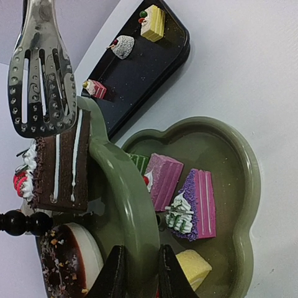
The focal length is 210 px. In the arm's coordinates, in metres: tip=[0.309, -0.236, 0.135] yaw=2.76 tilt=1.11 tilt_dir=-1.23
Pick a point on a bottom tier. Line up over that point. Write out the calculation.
Bottom tier: pixel (242, 187)
Going straight down, the gripper lands at: (257, 227)
Error right in the image ≈ -0.012 m
Error up in the image ≈ 0.040 m
Image right, in the arm's axes = (cos(yaw), sin(yaw)) = (cos(2.76), sin(2.76)) = (-0.928, 0.372)
Image up, in the arm's axes = (-sin(yaw), cos(yaw)) = (-0.372, -0.928)
Move = error right * image right + error up * image up = -0.012 * (-0.928, 0.372) + 0.040 * (-0.372, -0.928) = (-0.004, -0.042) m
Target = tip + move = (0.309, -0.236) + (-0.004, -0.042) = (0.305, -0.278) m
Length of the move = sqrt((-0.004)^2 + (-0.042)^2) = 0.042 m
Lined up already (within 0.02 m)? 0.042 >= 0.02, so no
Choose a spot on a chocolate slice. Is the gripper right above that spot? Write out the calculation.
Chocolate slice: pixel (59, 161)
Going straight down, the gripper lands at: (257, 227)
Error right in the image ≈ -0.045 m
Error up in the image ≈ 0.050 m
Image right, in the arm's axes = (cos(yaw), sin(yaw)) = (cos(2.76), sin(2.76)) = (-0.928, 0.372)
Image up, in the arm's axes = (-sin(yaw), cos(yaw)) = (-0.372, -0.928)
Move = error right * image right + error up * image up = -0.045 * (-0.928, 0.372) + 0.050 * (-0.372, -0.928) = (0.023, -0.063) m
Target = tip + move = (0.309, -0.236) + (0.023, -0.063) = (0.332, -0.299) m
Length of the move = sqrt(0.023^2 + (-0.063)^2) = 0.067 m
Lined up (within 0.02 m)? 0.067 >= 0.02, so no
